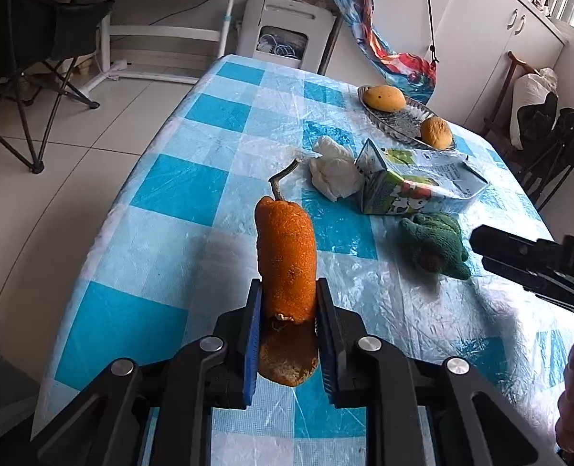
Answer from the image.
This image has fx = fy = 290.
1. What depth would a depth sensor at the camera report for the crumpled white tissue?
22 centimeters
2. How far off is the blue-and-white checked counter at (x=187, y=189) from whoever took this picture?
19 centimeters
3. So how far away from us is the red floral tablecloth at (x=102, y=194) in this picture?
no red floral tablecloth visible
